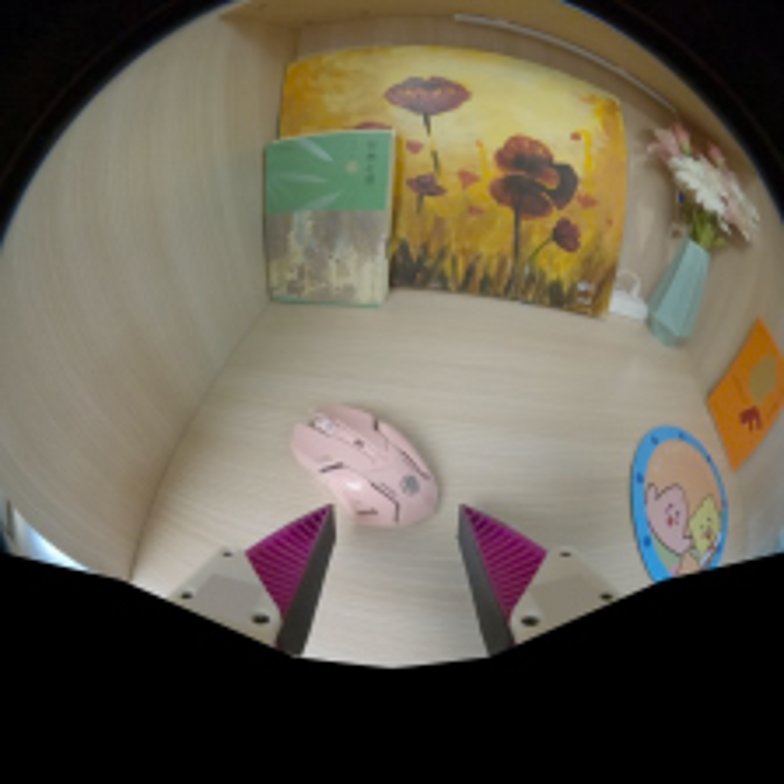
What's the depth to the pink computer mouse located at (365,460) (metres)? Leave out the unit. 0.198
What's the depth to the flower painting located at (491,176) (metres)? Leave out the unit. 0.300
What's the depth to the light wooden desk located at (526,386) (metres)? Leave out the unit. 0.296
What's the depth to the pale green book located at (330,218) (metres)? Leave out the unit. 0.327
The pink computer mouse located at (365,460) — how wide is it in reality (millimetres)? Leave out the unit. 63
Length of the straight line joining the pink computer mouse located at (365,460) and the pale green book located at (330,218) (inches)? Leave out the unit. 11.5
